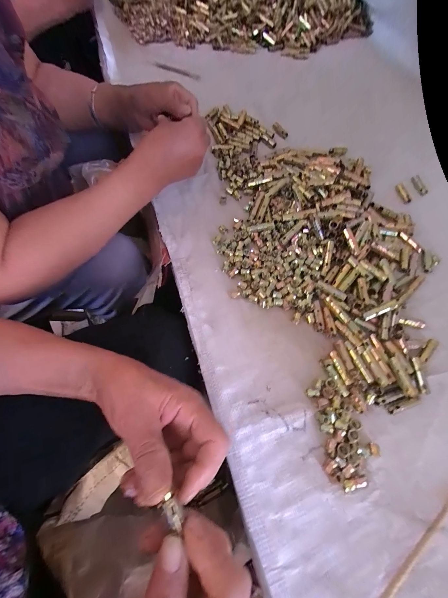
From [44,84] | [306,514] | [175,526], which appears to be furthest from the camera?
[44,84]

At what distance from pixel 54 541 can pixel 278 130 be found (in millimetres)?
782

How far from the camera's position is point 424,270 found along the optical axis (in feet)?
1.236

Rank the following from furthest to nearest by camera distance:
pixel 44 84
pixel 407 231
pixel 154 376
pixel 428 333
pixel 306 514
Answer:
pixel 44 84 → pixel 407 231 → pixel 428 333 → pixel 306 514 → pixel 154 376

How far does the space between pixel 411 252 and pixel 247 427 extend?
0.356m

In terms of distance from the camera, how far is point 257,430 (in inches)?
10.41

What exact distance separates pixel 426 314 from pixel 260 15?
89.8 cm

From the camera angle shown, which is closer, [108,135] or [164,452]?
[164,452]

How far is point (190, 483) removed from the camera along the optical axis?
162 mm

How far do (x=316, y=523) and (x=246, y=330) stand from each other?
0.202 metres

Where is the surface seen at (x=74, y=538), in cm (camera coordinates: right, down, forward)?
(-20.6, 33.0, 33.5)

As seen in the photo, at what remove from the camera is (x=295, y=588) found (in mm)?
207

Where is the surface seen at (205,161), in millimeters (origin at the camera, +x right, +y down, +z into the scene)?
(-33, -244, 446)

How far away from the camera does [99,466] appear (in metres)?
0.321

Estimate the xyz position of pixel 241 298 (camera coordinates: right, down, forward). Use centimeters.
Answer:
(2.3, 0.0, 33.8)

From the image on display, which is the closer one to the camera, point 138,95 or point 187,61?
point 138,95

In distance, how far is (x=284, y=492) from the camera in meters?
0.246

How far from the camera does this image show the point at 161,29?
0.715m

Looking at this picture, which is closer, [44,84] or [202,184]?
[202,184]

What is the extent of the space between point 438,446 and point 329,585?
17.2cm

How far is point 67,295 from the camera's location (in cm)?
35.8

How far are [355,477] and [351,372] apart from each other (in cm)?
10.5

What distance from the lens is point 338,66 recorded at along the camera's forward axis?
2.283ft
